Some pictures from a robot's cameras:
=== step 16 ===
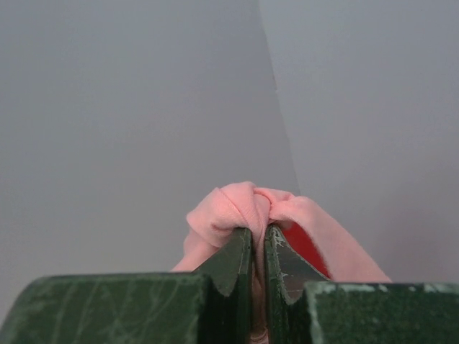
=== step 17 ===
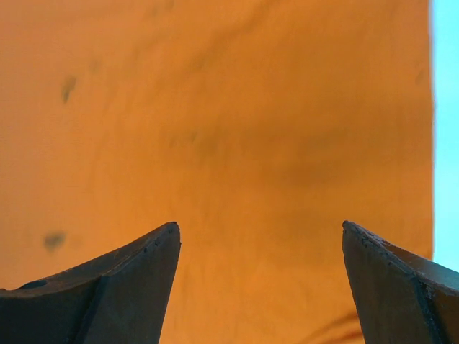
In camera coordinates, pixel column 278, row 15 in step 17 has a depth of 7 inches.
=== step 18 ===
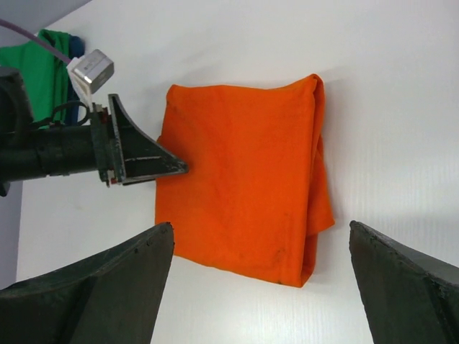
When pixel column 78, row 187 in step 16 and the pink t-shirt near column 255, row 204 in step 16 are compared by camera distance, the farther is pixel column 78, row 187 in step 16.
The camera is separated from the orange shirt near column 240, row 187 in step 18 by 15 inches.
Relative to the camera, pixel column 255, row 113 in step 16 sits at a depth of 15 inches.
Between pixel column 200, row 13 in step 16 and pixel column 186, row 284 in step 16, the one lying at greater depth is pixel column 200, row 13 in step 16.
